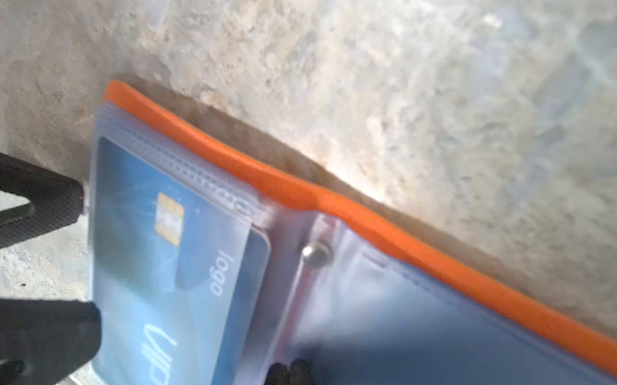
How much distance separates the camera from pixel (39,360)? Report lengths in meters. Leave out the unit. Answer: 0.074
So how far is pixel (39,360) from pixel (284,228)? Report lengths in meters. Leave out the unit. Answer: 0.060
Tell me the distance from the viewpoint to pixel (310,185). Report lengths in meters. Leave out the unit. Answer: 0.079
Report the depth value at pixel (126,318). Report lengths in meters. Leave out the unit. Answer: 0.110
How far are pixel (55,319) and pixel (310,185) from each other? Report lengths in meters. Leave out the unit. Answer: 0.063
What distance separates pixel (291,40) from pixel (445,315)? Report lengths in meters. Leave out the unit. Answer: 0.061
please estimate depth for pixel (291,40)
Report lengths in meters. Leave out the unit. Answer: 0.073
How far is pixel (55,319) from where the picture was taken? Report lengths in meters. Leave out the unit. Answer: 0.074
